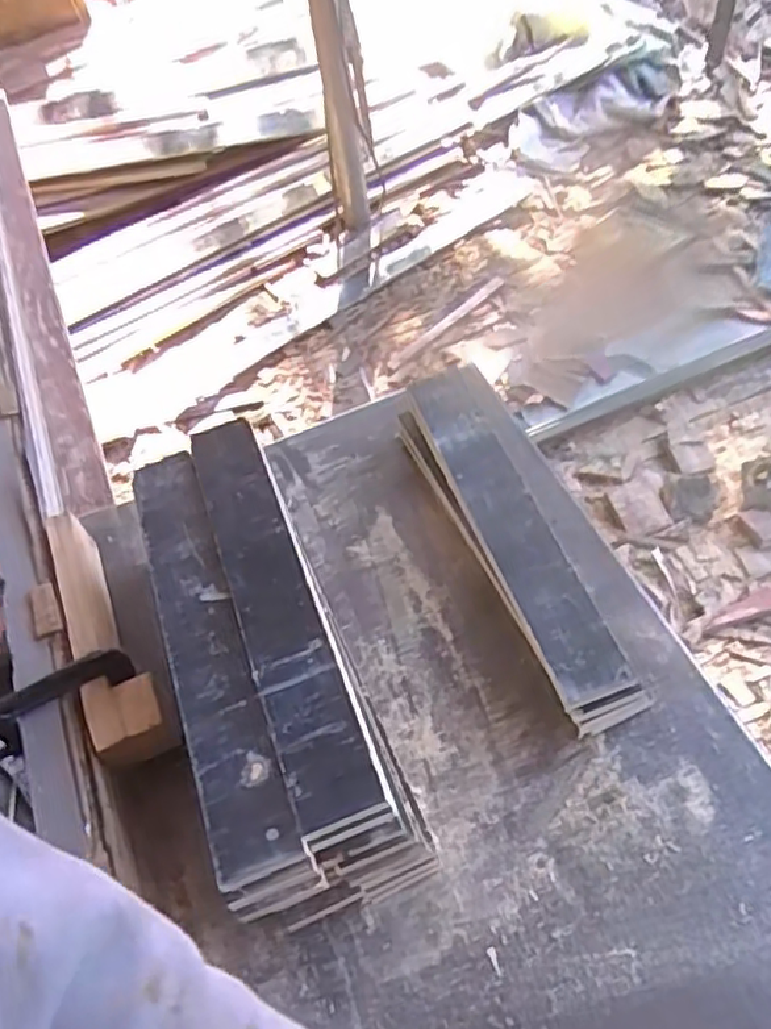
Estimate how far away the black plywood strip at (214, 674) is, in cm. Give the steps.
Opposite edges: (142, 469), (267, 882)
Physical size ≈ 34.5 cm
Size in the image = √((267 − 142)² + (882 − 469)²) = 432 px
Focal length ≈ 810 px
Depth = focal length × physical size / size in the image = 810 × 34.5 / 432 = 64.7 cm
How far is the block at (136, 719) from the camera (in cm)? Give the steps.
Opposite edges: (101, 679), (124, 766)
Physical size ≈ 8.0 cm
Size in the image = √((124 − 101)² + (766 − 679)²) = 90 px
Depth = focal length × physical size / size in the image = 810 × 8.0 / 90 = 72.0 cm
